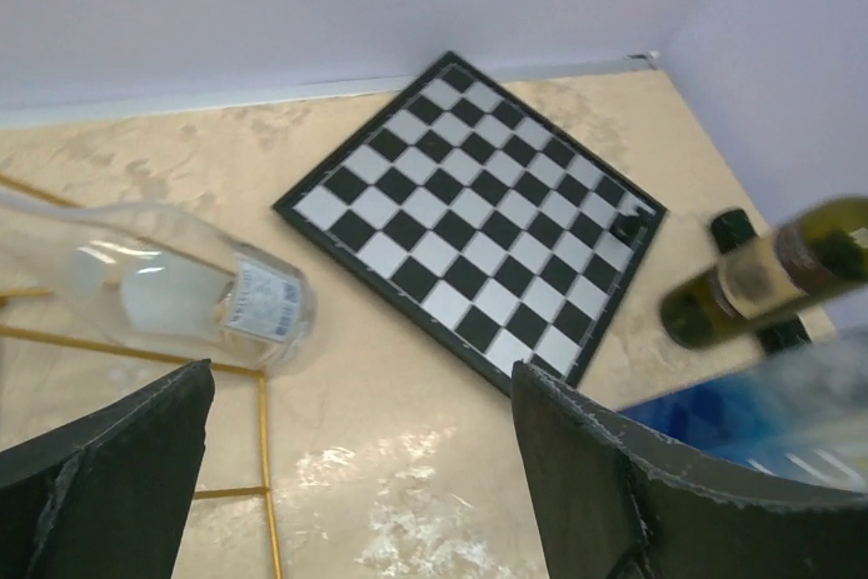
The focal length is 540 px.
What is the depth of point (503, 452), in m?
0.46
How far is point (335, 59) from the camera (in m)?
0.58
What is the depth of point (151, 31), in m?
0.47
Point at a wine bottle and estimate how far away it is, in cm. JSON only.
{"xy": [836, 248], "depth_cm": 40.4}
